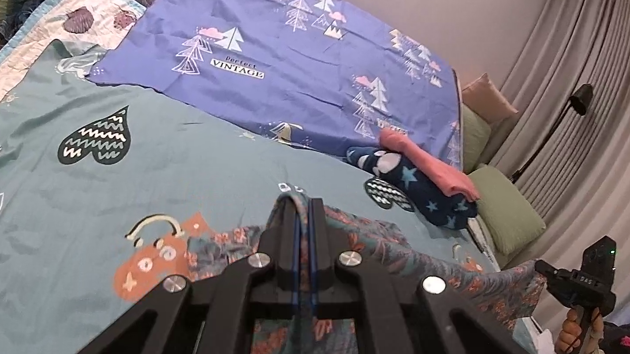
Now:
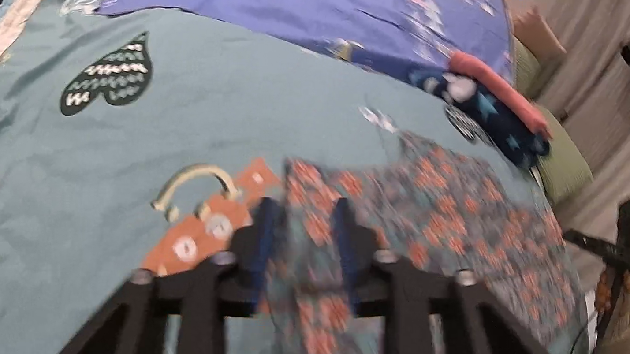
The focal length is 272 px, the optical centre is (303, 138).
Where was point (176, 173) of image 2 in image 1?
[143, 218]
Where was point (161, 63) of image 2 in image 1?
[136, 135]
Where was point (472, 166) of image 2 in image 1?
[376, 227]
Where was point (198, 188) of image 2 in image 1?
[157, 228]
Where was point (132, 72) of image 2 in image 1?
[114, 139]
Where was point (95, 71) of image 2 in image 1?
[86, 133]
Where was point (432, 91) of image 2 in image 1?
[364, 165]
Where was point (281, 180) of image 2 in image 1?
[210, 228]
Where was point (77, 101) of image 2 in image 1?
[71, 154]
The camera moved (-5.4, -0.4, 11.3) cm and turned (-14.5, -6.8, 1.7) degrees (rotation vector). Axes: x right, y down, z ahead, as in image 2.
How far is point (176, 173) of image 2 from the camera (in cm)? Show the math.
In image 1: (143, 218)
Lens distortion: too large to triangulate
Depth ~ 22.4 cm
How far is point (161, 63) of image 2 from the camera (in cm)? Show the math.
In image 1: (136, 135)
Lens distortion: too large to triangulate
Depth ~ 30.5 cm
